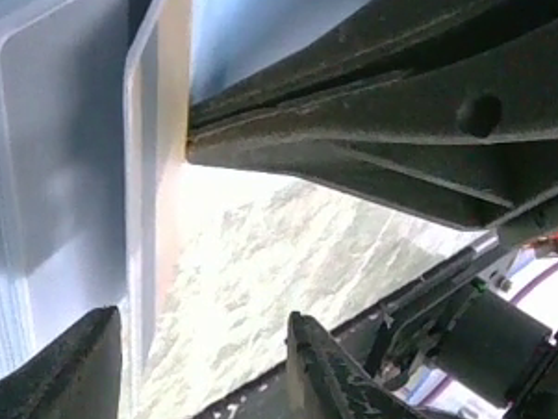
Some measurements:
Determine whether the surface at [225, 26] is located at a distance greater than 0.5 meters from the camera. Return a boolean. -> False
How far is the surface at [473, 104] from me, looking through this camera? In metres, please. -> 0.153 meters.
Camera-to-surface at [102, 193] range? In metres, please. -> 0.166 meters.
